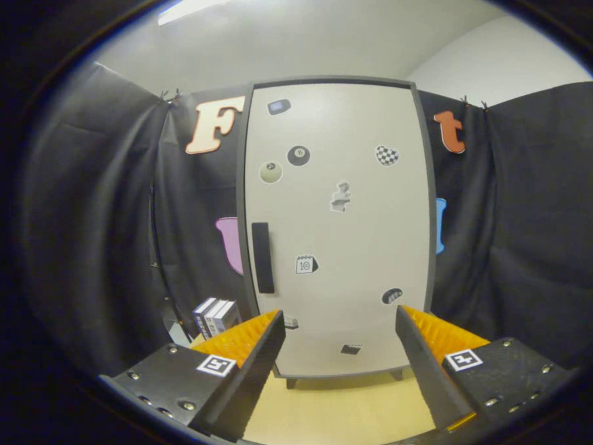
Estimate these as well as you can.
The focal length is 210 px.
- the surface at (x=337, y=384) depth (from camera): 17 inches
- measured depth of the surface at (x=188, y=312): 35 inches
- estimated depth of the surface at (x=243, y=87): 34 inches
